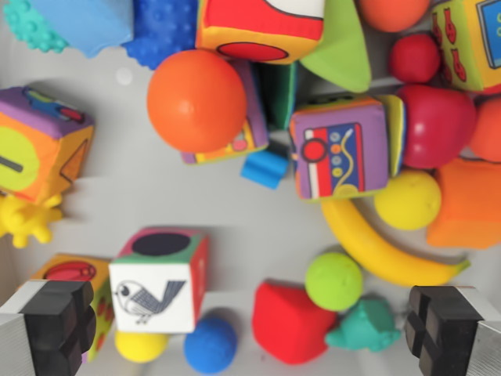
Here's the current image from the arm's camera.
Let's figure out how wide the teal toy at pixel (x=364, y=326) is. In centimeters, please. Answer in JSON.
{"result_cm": 6.9}
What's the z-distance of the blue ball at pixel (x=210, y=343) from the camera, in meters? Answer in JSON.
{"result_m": 0.442}
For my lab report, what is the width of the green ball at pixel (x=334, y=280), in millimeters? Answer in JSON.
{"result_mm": 61}
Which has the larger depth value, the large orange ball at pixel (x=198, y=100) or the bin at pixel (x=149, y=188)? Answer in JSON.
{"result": "bin"}
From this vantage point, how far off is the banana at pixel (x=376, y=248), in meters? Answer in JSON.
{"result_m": 0.417}
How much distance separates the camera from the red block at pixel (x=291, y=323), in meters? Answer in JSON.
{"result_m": 0.432}
